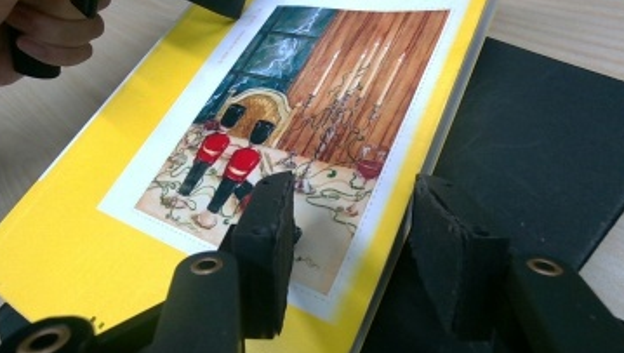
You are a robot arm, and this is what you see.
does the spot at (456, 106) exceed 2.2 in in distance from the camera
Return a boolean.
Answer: true
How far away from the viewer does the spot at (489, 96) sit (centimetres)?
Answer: 13.2
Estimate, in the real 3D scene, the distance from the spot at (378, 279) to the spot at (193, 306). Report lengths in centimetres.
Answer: 4.7
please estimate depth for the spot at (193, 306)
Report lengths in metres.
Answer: 0.057
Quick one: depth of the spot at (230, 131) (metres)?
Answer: 0.137
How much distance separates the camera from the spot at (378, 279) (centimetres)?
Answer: 9.0
